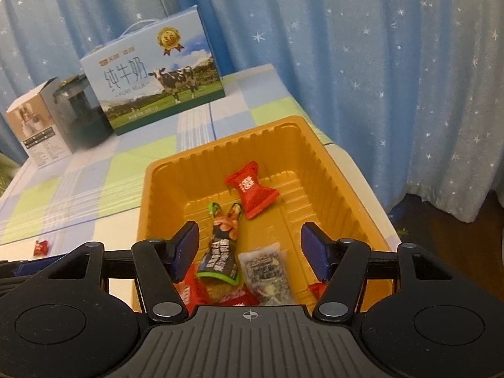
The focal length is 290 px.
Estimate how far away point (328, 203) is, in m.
0.28
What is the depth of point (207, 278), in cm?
28.1
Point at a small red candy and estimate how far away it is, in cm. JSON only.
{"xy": [41, 247], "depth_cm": 36.6}
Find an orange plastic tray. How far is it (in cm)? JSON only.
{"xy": [311, 148], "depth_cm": 31.1}
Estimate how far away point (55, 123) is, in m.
0.57
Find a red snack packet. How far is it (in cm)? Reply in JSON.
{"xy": [251, 188], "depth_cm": 34.0}
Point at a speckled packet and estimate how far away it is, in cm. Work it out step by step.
Pixel: (266, 271)
Edges: (245, 281), (287, 272)
Size in the image = sqrt((287 - 245)**2 + (281 - 272)**2) = 43 px
True size ~ 3.9 cm
Distance = focal length * true size / size in the image = 290 * 3.9 / 43 = 26.3 cm
